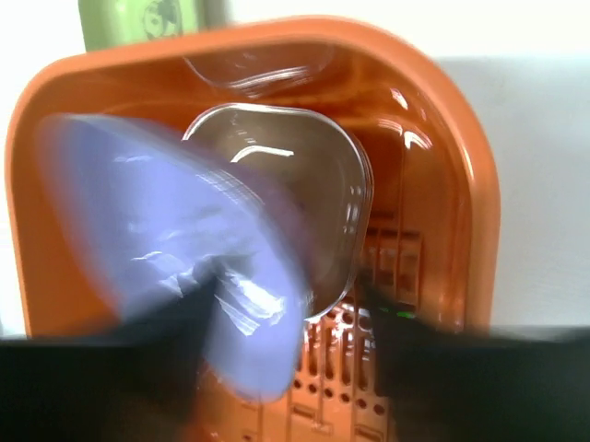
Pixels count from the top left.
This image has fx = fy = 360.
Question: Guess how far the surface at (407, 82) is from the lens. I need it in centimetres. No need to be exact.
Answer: around 12 cm

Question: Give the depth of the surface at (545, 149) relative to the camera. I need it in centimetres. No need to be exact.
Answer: around 24 cm

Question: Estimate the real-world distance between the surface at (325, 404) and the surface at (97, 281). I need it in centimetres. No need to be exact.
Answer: around 22 cm

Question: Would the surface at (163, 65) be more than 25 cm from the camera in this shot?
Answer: no

